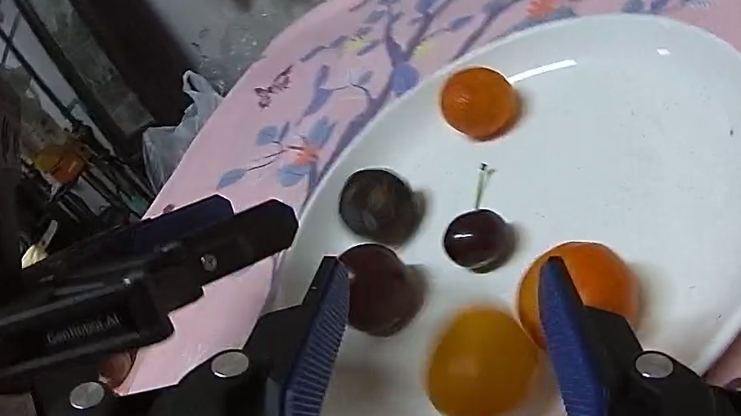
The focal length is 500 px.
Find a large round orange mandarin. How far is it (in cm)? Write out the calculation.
Location: (480, 104)
Edge pixels: (451, 75), (505, 129)
Size in the image = √((505 - 451)² + (129 - 75)²) = 76 px
Actual size ≈ 4.5 cm
Distance = focal length × actual size / size in the image = 500 × 4.5 / 76 = 29.6 cm
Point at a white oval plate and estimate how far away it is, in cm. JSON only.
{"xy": [648, 144], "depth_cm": 23.2}
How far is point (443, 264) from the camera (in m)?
0.25
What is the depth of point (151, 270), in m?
0.13
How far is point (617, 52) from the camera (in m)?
0.27
